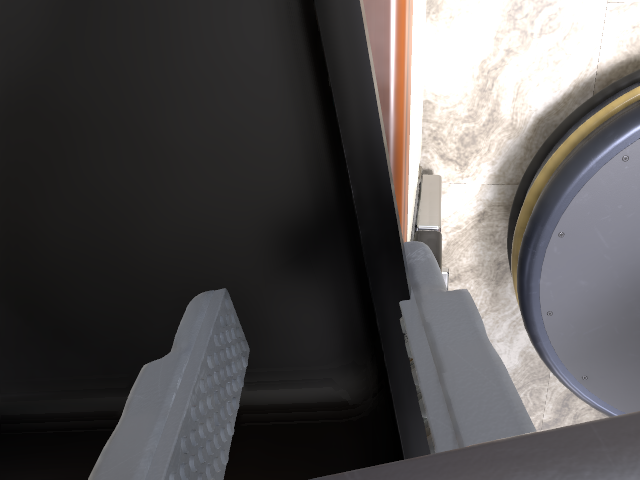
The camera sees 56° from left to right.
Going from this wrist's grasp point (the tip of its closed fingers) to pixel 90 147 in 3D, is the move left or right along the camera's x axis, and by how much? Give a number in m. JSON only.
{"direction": "left", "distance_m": 0.066}

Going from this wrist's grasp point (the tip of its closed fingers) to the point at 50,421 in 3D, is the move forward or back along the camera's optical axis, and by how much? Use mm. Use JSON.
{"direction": "forward", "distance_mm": 66}

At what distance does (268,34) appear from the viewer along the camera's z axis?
152mm

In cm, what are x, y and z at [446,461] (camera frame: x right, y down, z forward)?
(1.3, 2.4, 6.3)

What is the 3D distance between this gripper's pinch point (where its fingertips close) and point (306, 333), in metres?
0.04

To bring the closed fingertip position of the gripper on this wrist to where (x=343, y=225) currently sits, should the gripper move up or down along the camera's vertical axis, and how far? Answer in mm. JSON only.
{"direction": "up", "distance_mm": 20}

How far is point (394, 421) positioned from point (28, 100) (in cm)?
14.0

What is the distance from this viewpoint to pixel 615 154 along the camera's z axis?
782 mm

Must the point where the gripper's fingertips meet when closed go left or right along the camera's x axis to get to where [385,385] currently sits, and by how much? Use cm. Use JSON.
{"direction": "right", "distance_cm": 2.1}

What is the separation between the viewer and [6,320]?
21.2 cm

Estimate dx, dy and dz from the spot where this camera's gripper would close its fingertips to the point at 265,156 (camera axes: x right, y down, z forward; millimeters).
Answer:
(-14, -39, 11)

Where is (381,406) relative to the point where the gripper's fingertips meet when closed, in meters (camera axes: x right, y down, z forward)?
(0.020, 0.035, 0.027)

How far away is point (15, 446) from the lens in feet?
0.71

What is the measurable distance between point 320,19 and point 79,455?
17.2cm

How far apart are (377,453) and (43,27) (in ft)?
0.50

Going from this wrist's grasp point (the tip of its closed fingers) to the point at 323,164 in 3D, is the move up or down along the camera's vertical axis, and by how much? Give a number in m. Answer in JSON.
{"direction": "up", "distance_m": 0.036}

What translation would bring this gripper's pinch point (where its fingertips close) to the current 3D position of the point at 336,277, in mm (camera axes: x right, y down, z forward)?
(6, -4, 24)

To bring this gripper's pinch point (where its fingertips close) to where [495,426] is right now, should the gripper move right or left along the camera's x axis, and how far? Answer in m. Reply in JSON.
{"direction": "right", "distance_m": 0.026}

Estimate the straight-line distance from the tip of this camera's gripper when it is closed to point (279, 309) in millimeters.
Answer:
35

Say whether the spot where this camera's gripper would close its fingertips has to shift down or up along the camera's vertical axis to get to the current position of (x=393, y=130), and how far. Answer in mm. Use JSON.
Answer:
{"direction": "up", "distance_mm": 45}
